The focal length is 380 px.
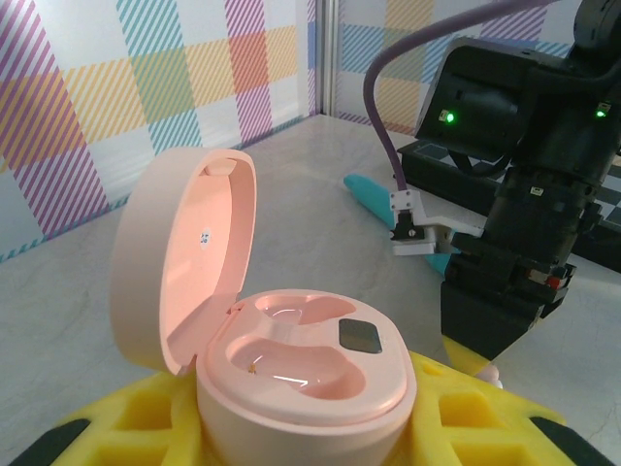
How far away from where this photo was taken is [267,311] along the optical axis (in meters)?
0.095

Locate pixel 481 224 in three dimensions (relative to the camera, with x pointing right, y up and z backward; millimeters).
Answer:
(216, 12, -463)

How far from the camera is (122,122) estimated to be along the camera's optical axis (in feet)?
1.648

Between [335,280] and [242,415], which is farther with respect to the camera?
[335,280]

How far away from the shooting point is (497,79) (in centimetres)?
23.1

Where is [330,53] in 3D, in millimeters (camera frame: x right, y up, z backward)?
(52, 371, -781)

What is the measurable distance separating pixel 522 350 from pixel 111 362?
1.106 feet

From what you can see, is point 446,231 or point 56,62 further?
point 56,62

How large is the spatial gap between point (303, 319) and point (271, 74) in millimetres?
687

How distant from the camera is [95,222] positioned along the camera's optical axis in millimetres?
474

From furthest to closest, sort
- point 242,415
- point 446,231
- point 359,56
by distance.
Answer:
1. point 359,56
2. point 446,231
3. point 242,415

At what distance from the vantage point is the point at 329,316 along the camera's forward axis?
0.317 ft

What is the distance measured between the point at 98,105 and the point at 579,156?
1.642ft

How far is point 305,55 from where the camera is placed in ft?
2.517

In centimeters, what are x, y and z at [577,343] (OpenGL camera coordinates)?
(23.0, -9.2, -31.8)

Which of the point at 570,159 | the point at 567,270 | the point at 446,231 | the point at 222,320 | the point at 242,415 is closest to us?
the point at 242,415

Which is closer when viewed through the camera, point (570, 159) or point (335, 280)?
point (570, 159)

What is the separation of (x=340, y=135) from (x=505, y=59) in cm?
48.5

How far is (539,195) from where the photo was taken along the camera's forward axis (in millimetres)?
242

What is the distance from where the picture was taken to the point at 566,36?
564 mm

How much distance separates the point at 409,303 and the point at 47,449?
33.5 cm

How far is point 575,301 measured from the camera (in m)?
0.357

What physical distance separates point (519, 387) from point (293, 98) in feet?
2.155
